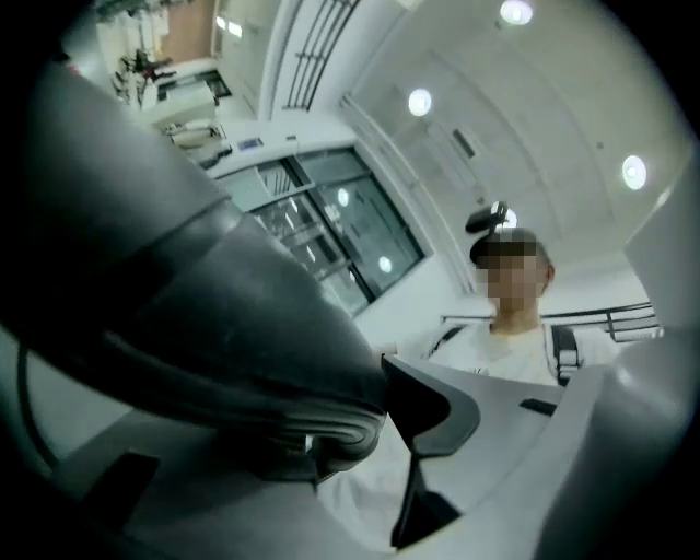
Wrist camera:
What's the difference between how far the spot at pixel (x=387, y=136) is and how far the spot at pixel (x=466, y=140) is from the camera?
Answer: 1.41 meters.
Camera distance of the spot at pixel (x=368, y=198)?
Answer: 3.74 meters.
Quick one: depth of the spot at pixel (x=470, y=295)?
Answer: 3.81 meters.
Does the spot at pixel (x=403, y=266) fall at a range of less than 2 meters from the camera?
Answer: No.
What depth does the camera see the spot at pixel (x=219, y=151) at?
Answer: 1.86 meters.
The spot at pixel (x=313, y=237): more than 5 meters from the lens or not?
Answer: No.
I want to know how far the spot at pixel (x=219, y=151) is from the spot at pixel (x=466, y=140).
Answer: 4.24 meters.
